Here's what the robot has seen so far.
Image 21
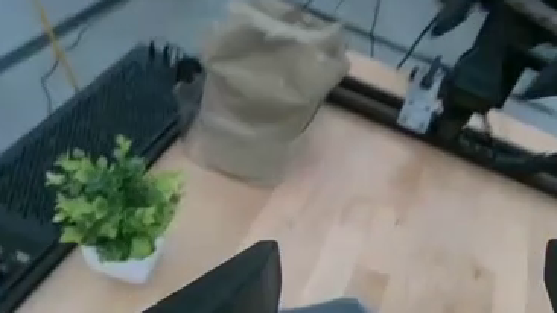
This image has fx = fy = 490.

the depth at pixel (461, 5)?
30.4 cm

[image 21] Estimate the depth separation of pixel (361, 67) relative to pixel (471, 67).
22.0 cm

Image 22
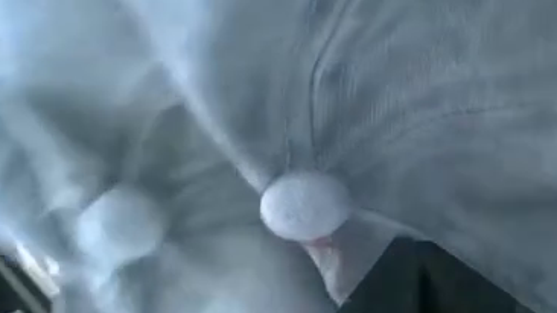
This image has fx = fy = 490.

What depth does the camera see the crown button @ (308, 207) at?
10.9 cm

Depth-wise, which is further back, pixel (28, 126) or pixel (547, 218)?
pixel (28, 126)

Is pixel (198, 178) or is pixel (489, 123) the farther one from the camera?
pixel (198, 178)

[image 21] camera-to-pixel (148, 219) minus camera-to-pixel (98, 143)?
-60.1 cm

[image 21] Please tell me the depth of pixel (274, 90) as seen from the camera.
63.9 cm

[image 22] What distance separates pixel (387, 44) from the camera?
11.0 cm

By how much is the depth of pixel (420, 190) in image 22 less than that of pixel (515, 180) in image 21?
67.5 cm

